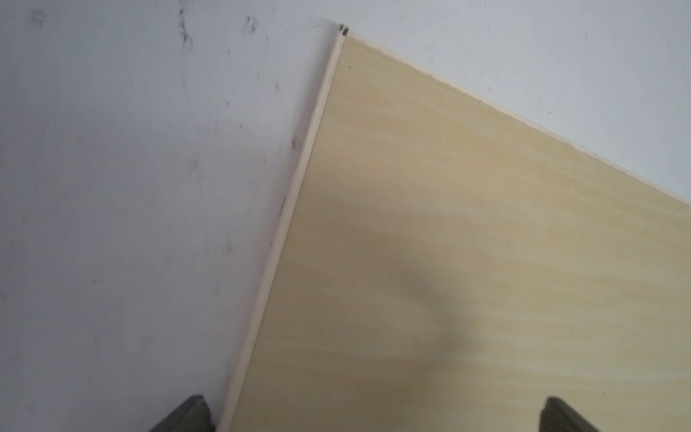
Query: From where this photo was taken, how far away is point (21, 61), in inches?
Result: About 4.1 inches.
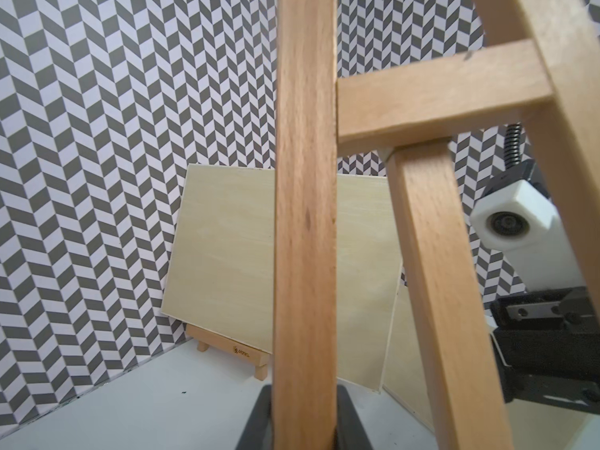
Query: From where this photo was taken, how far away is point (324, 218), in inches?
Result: About 2.8 inches.
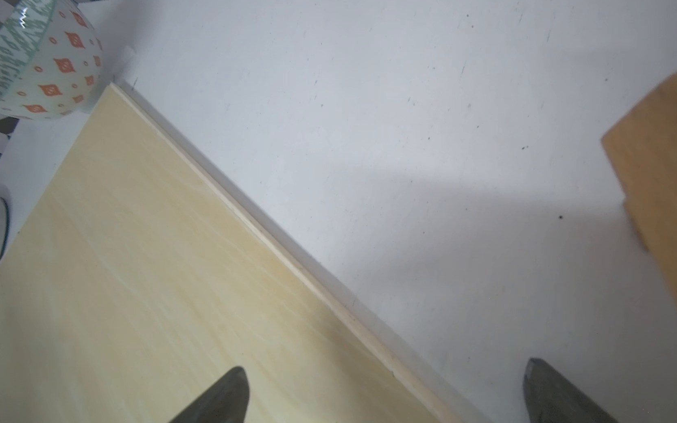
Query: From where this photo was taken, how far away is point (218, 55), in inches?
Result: About 9.5 inches.
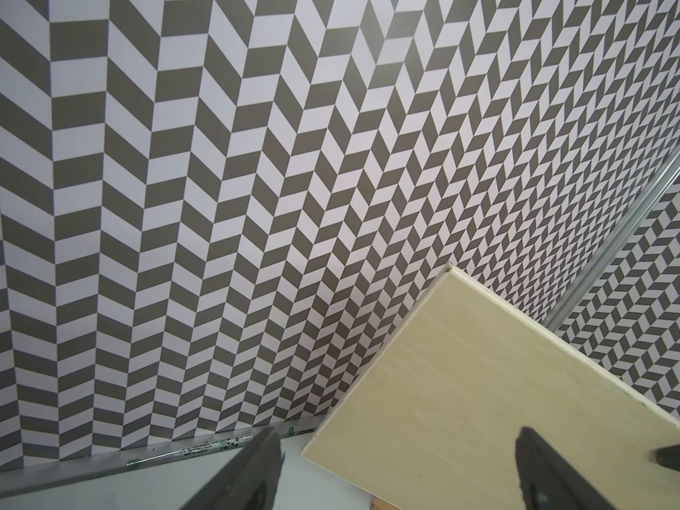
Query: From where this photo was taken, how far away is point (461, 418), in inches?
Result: About 9.0 inches.
